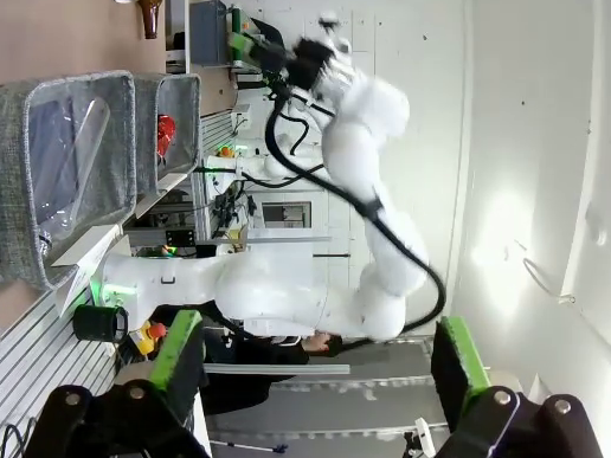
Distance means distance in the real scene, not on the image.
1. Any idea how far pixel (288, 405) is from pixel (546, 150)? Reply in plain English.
distance from pixel (288, 405) to pixel (546, 150) is roughly 2.69 m
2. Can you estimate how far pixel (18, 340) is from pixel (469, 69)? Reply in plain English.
In the real scene, pixel (469, 69) and pixel (18, 340) are separated by 3.92 m, point to point.
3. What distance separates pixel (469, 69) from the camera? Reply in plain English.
Pixel (469, 69) is at a depth of 3.55 m.
